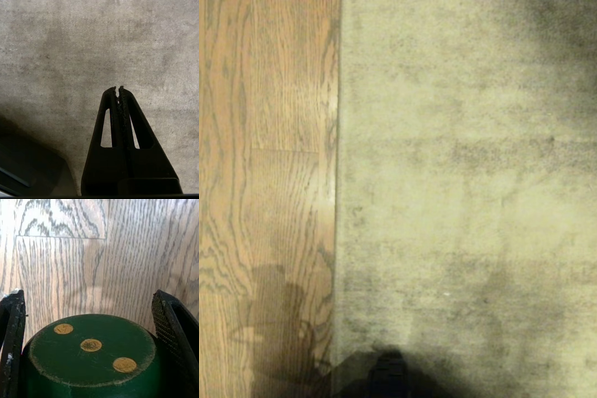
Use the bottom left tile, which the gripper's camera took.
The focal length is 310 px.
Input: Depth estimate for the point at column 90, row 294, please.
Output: The camera is 47.7 cm from the point at column 90, row 294.
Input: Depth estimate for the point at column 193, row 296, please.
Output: The camera is 49.4 cm from the point at column 193, row 296.
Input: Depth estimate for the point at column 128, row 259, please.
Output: The camera is 46.9 cm from the point at column 128, row 259.
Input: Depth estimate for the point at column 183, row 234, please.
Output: The camera is 46.7 cm from the point at column 183, row 234.
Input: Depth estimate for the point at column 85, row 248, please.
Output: The camera is 45.7 cm from the point at column 85, row 248.
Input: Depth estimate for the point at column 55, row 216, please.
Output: The camera is 44.0 cm from the point at column 55, row 216.
